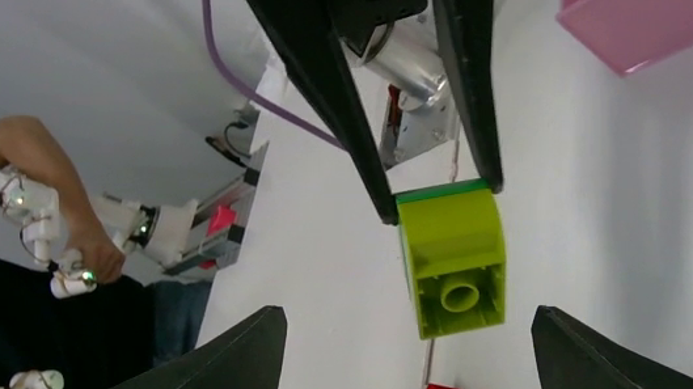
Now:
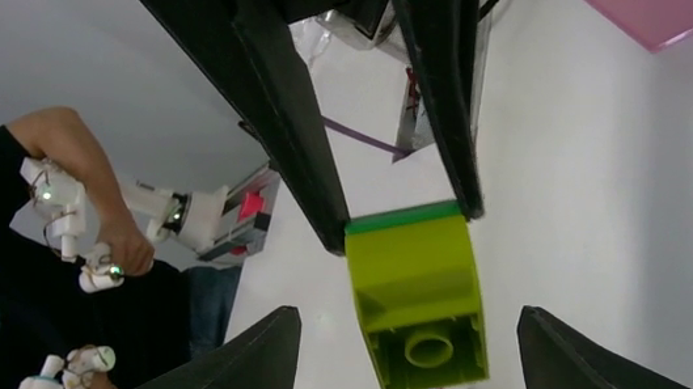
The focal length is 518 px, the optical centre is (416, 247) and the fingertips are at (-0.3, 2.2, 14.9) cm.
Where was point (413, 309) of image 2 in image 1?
[452, 261]
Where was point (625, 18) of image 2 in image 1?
[599, 46]
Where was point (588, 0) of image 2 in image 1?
[567, 28]
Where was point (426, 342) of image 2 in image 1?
[458, 289]
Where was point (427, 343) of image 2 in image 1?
[459, 290]
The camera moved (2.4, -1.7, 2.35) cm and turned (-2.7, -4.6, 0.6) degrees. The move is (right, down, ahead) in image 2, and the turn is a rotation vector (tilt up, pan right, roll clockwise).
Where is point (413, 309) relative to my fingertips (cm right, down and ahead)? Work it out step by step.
In image 1: (452, 261)
Lens distortion: small
Corrected for the turn = (452, 261) rotated by (2.7, 4.6, -0.6) degrees = (494, 236)
Disparity in x = 494 − 413 = 81 px
Pixels from centre = 494 − 416 = 78 px
Depth = (focal length × move right − pixels from centre × move ahead) / disparity = (518 × 2.4 − 78 × 2.35) / 81 = (1243.2 − 183.3) / 81 = 1059.9 / 81 = 13.1 cm
Right of the camera = (x − centre x) × depth / focal length = (413 − 416) × 13.1 / 518 = -0.1 cm
Down from the camera = (y − centre y) × depth / focal length = (309 − 247) × 13.1 / 518 = 1.6 cm
From the fingertips = (right, down, depth) − fingertips = (-0.1, 1.6, 13.1) − (-0.3, 2.2, 14.9) = (0.2, -0.6, -1.8) cm
If I closed now, would that point be between the fingertips? maybe
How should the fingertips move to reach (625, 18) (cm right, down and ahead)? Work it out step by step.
In image 1: (599, 46)
Lens distortion: small
Corrected for the turn = (599, 46) rotated by (2.7, 4.6, -0.6) degrees = (649, 8)
Disparity in x = 649 − 625 = 24 px
Pixels from centre = 649 − 416 = 233 px
Depth = (focal length × move right − pixels from centre × move ahead) / disparity = (518 × 2.4 − 233 × 2.35) / 24 = (1243.2 − 547.55) / 24 = 695.65 / 24 = 29.0 cm
Right of the camera ≈ 11.9 cm
Down from the camera ≈ -13.0 cm
From the fingertips = (right, down, depth) − fingertips = (11.9, -13.0, 29.0) − (-0.3, 2.2, 14.9) = (12.2, -15.2, 14.1) cm
If I closed now, would that point be between the fingertips? no
